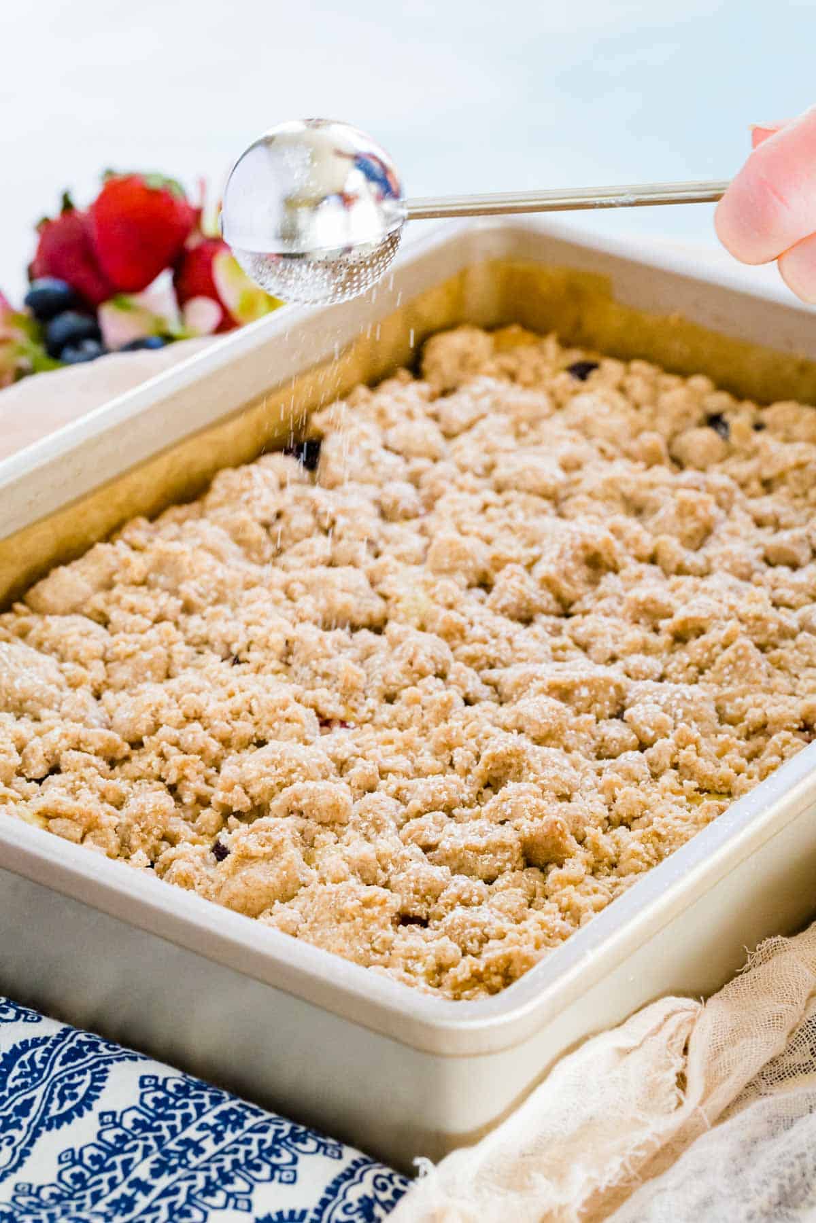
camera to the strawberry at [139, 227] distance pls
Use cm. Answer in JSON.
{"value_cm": 78.7}

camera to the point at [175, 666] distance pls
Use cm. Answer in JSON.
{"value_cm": 63.8}

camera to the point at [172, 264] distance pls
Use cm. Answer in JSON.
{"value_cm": 80.8}

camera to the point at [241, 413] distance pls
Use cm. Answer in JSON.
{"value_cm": 70.9}

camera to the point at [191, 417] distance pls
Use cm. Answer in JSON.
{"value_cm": 69.4}

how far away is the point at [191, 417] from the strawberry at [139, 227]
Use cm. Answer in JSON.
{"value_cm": 11.9}

